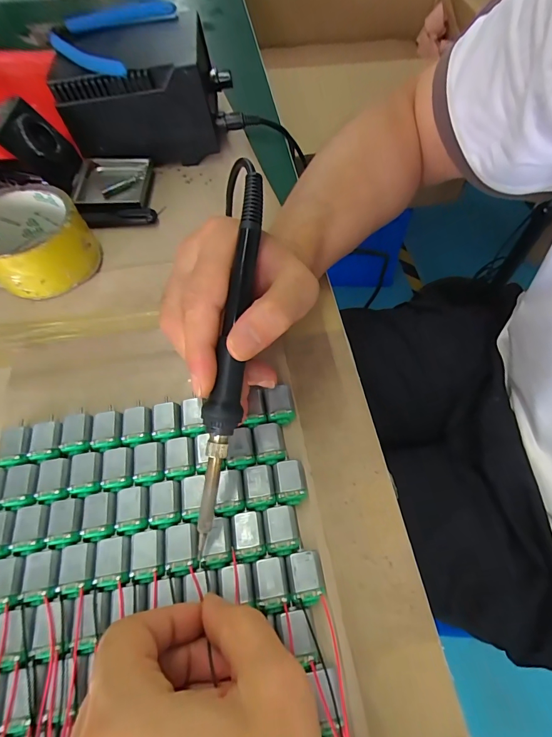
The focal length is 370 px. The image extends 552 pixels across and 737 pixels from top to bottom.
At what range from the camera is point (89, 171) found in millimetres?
407

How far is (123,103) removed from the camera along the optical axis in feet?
1.152

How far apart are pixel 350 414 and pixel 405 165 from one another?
235 mm

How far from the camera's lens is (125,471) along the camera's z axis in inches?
9.27

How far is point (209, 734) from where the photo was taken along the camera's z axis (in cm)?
11.1

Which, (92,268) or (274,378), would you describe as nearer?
(274,378)

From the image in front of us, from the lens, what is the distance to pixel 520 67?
238mm

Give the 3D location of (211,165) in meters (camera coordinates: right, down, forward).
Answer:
(-0.067, -0.216, 0.406)

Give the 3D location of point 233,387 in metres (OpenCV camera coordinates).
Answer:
(-0.022, 0.011, 0.199)

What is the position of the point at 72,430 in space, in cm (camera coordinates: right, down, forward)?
(-13.3, 4.2, 24.9)

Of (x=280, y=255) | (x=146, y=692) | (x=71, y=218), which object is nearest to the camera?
(x=146, y=692)

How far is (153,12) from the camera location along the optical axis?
0.380 meters

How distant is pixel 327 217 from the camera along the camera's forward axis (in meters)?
0.281

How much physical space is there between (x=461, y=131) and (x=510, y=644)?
441 millimetres

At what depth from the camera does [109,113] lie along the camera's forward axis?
0.355 metres

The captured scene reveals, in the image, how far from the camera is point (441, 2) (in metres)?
0.942

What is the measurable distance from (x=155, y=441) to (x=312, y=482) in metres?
0.107

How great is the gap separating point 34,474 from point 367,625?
22.1 cm

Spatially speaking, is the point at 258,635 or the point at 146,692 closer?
the point at 146,692

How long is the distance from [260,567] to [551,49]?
346 mm

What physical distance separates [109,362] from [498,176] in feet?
1.090

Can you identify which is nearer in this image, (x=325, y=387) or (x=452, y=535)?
(x=325, y=387)

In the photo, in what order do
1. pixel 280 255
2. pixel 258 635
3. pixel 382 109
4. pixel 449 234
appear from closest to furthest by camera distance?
pixel 258 635 → pixel 280 255 → pixel 382 109 → pixel 449 234
